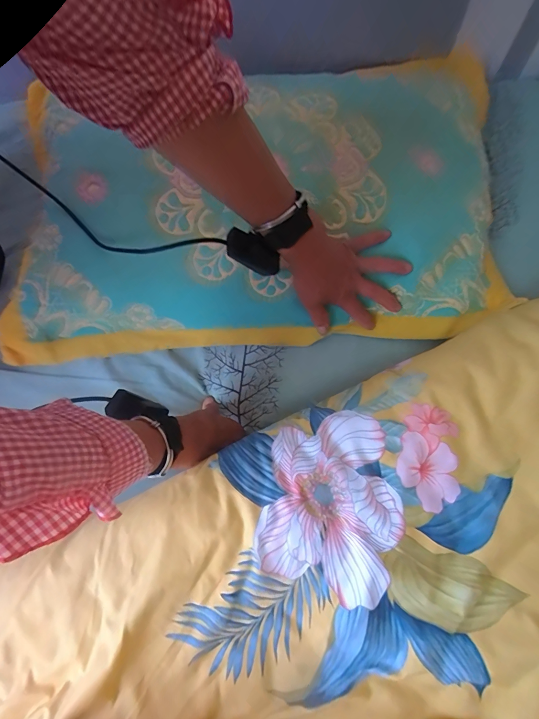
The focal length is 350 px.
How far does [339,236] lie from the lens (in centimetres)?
46.3

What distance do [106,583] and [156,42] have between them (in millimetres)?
466

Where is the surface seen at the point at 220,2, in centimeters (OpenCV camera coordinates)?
(-3.6, -26.0, 27.1)

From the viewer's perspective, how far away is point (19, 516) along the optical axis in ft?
0.724

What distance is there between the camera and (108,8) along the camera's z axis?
8.57 inches

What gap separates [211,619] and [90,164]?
581mm

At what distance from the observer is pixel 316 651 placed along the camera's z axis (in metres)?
0.347

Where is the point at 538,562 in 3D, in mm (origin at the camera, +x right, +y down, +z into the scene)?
(283, 214, 350)

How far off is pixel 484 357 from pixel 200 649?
0.446 meters

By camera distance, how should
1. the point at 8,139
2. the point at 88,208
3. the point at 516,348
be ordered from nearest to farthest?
the point at 516,348
the point at 88,208
the point at 8,139

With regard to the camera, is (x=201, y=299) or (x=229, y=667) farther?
(x=201, y=299)

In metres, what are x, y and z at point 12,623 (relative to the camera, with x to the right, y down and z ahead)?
(-0.269, 0.277, 0.351)

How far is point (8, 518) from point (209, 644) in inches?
10.03

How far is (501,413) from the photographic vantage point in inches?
15.28

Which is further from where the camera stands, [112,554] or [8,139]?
[8,139]

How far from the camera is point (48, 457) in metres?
0.237

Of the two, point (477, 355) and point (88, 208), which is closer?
point (477, 355)

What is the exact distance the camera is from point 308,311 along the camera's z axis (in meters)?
0.473

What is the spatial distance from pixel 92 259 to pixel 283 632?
1.650 ft

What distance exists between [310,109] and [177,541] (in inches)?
22.67

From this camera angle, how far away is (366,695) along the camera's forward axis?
33.9 cm

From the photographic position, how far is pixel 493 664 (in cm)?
32.9

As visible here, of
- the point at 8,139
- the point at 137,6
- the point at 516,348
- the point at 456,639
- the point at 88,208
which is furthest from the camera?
the point at 8,139
